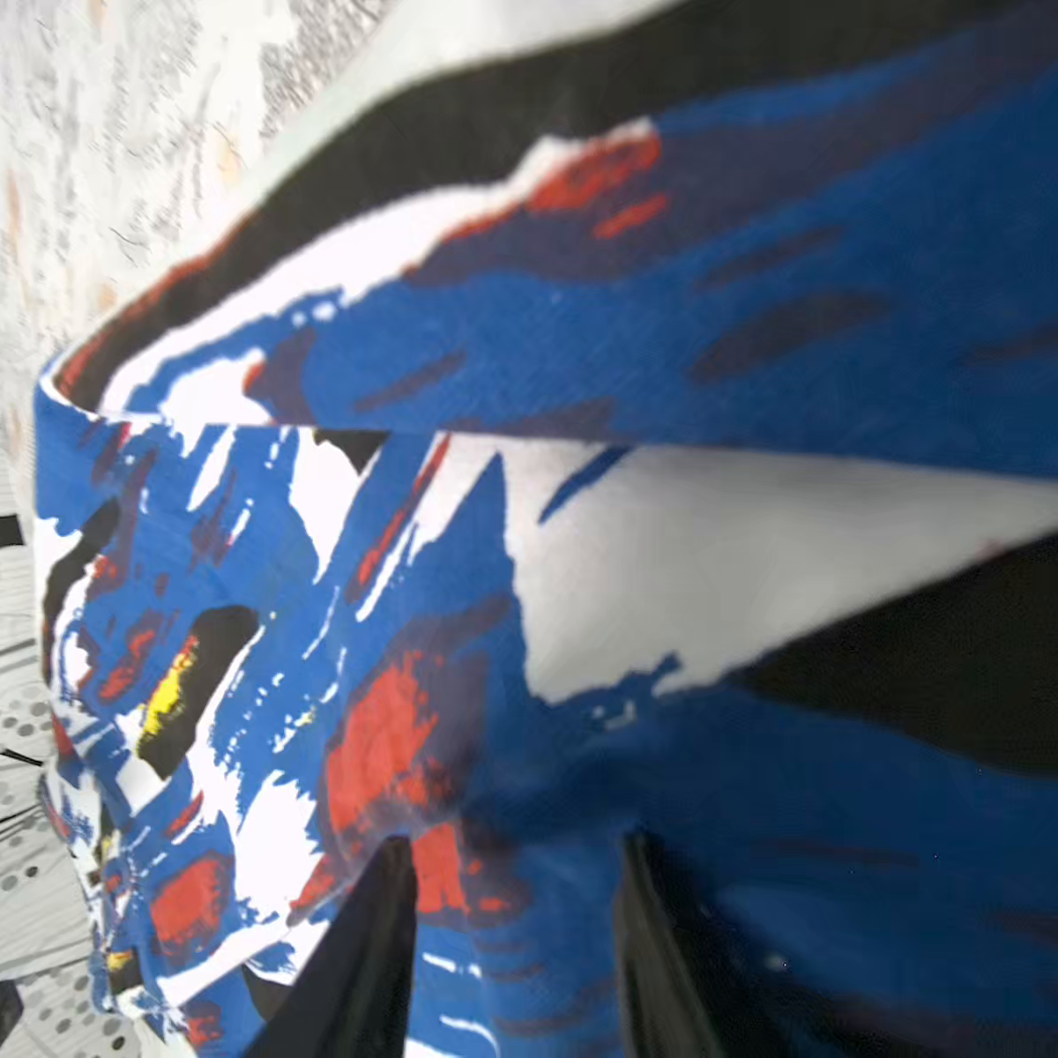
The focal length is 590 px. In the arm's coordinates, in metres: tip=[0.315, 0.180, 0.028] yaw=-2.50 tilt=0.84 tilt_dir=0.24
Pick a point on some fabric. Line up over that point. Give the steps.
Fabric: at (497, 570)
Where the gripper would land: (552, 843)
Error right in the picture ≈ -0.012 m
Error up in the picture ≈ 0.042 m
Picture right, in the arm's axes = (cos(yaw), sin(yaw)) = (cos(-2.50), sin(-2.50)) = (-0.801, -0.598)
Picture up, in the arm's axes = (-sin(yaw), cos(yaw)) = (0.598, -0.801)
Move = error right · picture right + error up · picture up = -0.012 · (-0.801, -0.598) + 0.042 · (0.598, -0.801) = (0.035, -0.026) m
Target = tip + move = (0.315, 0.180) + (0.035, -0.026) = (0.350, 0.154) m
Distance to move = √(0.035² + (-0.026)²) = 0.044 m
Lined up before moving (within 0.02 m)? 0.044 ≥ 0.02, so no
